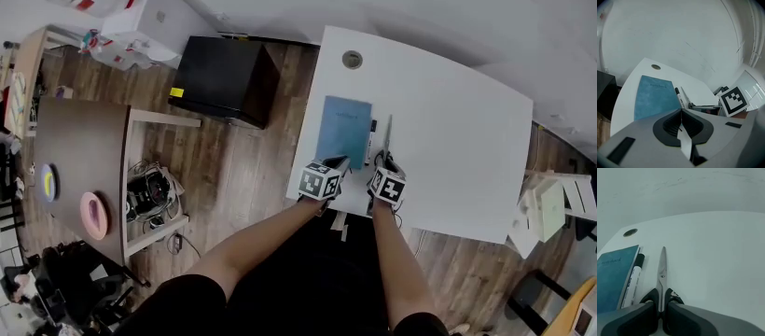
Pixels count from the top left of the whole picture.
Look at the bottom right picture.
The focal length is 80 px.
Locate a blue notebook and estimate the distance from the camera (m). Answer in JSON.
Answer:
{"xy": [601, 282], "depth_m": 0.124}

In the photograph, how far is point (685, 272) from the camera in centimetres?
15.6

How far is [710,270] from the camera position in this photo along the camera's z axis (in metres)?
0.157

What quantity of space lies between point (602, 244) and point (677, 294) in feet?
3.203

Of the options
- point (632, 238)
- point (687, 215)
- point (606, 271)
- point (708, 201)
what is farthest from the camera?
point (708, 201)

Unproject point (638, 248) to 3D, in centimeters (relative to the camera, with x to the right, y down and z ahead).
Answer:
(-11.3, -1.0, 21.0)

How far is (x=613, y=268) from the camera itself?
0.156 m

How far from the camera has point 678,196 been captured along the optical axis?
52.5 centimetres

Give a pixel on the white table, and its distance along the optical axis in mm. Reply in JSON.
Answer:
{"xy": [739, 262], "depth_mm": 165}

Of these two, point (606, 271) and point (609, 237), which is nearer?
point (606, 271)

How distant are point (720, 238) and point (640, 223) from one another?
14.46 inches

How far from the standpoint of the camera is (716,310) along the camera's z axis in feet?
0.337

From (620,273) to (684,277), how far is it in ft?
0.426

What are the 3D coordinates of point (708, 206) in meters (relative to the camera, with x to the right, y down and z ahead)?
(0.202, -0.319, 0.583)

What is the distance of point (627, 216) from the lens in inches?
21.60

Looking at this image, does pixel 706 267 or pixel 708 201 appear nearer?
pixel 706 267

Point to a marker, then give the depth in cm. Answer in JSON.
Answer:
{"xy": [633, 279], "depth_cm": 12.8}

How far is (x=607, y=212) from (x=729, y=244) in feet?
2.658

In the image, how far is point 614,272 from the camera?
0.476 feet

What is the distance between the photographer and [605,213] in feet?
1.624
